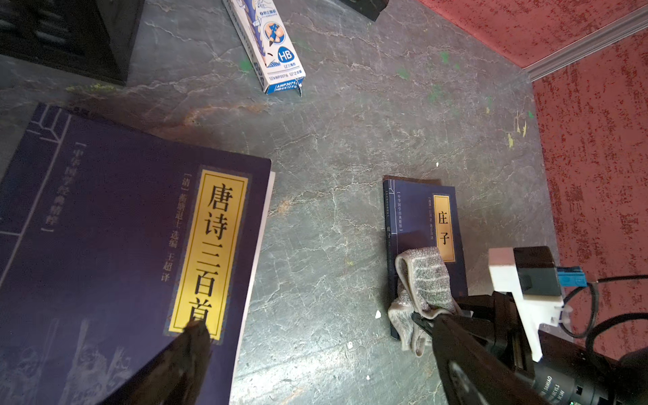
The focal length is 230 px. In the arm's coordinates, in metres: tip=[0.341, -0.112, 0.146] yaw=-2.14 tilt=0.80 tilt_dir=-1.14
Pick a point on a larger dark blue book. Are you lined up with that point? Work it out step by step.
Larger dark blue book: pixel (133, 215)
Spot straight below the gripper: (250, 284)
Offset right in the image ≈ -0.081 m
Offset up in the image ≈ 0.049 m
Image right, in the arm's axes = (cos(yaw), sin(yaw)) = (cos(-2.14), sin(-2.14)) = (-0.539, -0.842)
Image up, in the arm's axes = (-sin(yaw), cos(yaw)) = (0.842, -0.539)
Move = offset right × image right + offset up × image up = -0.081 × (-0.539, -0.842) + 0.049 × (0.842, -0.539) = (0.085, 0.042) m
Goal = tip + move = (0.341, -0.112) + (0.085, 0.042) = (0.426, -0.070) m
Distance to move = √(0.085² + 0.042²) = 0.095 m
Lined up (within 0.02 m)? 0.095 ≥ 0.02, so no
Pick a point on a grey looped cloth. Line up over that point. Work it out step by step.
Grey looped cloth: pixel (424, 279)
Spot straight below the gripper: (250, 284)
Offset right in the image ≈ 0.190 m
Offset up in the image ≈ -0.004 m
Image right, in the arm's axes = (cos(yaw), sin(yaw)) = (cos(-2.14), sin(-2.14)) = (-0.539, -0.842)
Image up, in the arm's axes = (-sin(yaw), cos(yaw)) = (0.842, -0.539)
Move = offset right × image right + offset up × image up = 0.190 × (-0.539, -0.842) + (-0.004) × (0.842, -0.539) = (-0.106, -0.158) m
Goal = tip + move = (0.341, -0.112) + (-0.106, -0.158) = (0.235, -0.270) m
Distance to move = √((-0.106)² + (-0.158)²) = 0.190 m
Already lined up (within 0.02 m)? 0.190 ≥ 0.02, so no
